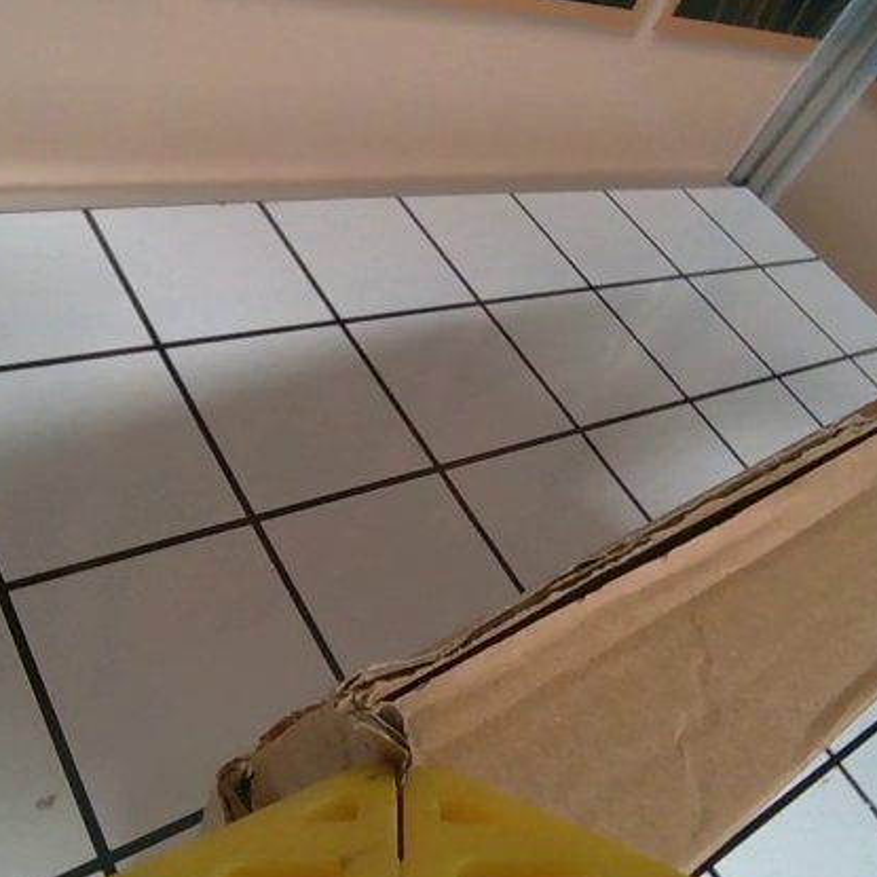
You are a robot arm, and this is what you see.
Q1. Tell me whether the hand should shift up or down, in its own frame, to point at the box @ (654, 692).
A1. down

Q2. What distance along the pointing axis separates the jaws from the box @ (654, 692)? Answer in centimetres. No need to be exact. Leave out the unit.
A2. 5

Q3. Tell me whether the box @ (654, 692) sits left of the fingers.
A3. Nope.

